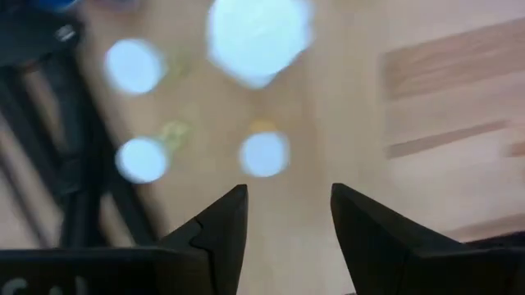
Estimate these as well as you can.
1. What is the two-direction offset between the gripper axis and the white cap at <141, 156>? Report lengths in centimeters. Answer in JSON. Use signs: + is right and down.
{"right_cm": -8.0, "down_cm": -0.1}
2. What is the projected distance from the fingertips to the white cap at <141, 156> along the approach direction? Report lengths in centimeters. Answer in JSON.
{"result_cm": 4.1}
